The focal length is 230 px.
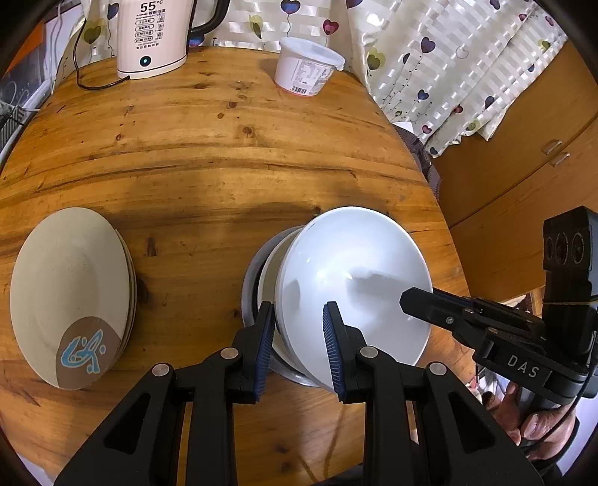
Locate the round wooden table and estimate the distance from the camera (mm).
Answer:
[224,149], 241 mm

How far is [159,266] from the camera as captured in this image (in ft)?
0.570

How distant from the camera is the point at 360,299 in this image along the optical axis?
165mm

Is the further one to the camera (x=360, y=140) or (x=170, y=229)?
(x=360, y=140)

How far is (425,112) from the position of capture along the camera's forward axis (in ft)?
2.277

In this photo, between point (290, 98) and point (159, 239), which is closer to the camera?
point (159, 239)

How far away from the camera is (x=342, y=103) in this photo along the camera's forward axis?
384mm

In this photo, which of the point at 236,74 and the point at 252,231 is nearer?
the point at 252,231

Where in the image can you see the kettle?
(151, 37)

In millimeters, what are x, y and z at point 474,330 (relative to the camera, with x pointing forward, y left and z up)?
(92, -97, -43)

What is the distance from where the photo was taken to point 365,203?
0.286 metres

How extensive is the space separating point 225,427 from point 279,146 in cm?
29.0

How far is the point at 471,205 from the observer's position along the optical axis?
77.4cm

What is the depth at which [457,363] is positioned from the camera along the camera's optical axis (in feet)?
0.818

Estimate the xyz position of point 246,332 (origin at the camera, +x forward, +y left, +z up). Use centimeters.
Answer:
(9.4, 2.2, -3.6)

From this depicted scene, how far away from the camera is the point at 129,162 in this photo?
0.193 m

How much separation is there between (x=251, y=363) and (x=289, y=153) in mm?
257

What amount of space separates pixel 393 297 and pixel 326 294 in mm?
53

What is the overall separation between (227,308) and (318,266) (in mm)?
89
